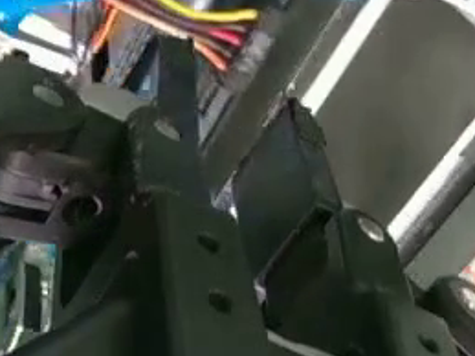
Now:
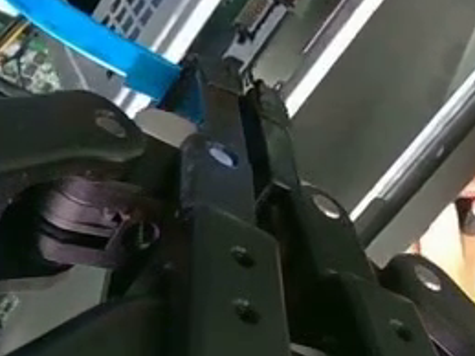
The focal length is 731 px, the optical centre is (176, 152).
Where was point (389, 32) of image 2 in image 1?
[407, 94]
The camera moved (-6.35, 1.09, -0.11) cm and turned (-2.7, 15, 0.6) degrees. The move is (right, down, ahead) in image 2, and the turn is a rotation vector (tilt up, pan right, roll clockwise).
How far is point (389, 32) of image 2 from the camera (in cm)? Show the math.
Match in image 1: (407, 94)
Lens distortion: small
With the camera's turn undone = (407, 94) rotated by (2.7, -15, -0.6) degrees = (208, 61)
Parallax in x = 208 − 389 = -181 px
Pixels from centre = 208 − 176 = 32 px
Depth = (focal length × move right − pixels from centre × move ahead) ÷ parallax = (731 × (-6.35) − 32 × (-0.11)) ÷ (-181) = (-4641.85 − (-3.52)) ÷ (-181) = -4638.33 ÷ (-181) = 25.6 cm
